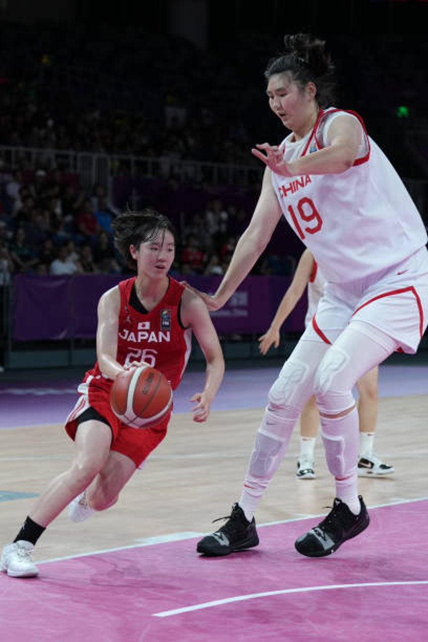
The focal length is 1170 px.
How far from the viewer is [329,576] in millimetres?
5398

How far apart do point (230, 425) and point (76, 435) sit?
6.07 meters

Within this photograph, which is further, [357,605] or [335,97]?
[335,97]

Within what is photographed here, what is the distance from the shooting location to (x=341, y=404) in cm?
561

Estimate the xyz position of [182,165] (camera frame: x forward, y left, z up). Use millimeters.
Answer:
(24516, 661, 3261)

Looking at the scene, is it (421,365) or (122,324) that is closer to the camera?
(122,324)

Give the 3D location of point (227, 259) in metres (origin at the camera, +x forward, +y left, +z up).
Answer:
(21.47, -0.25, 1.12)

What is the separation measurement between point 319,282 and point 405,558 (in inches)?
126

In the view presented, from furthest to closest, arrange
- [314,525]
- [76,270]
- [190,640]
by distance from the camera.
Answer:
[76,270], [314,525], [190,640]

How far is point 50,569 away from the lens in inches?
217

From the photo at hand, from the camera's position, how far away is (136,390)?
532cm

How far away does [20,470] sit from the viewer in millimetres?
8688

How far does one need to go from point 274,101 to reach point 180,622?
2.56 metres

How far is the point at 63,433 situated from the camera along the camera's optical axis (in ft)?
35.6

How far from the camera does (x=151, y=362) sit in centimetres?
593

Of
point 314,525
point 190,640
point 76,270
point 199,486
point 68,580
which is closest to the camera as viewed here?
point 190,640

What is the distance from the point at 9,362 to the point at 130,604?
522 inches

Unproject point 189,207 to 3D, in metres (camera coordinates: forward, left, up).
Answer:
(22.86, 0.48, 2.21)

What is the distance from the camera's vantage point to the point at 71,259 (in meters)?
18.5

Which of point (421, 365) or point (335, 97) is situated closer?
point (335, 97)

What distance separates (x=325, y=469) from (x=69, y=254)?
33.8ft

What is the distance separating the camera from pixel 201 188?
918 inches

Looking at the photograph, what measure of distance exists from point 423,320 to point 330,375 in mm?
613
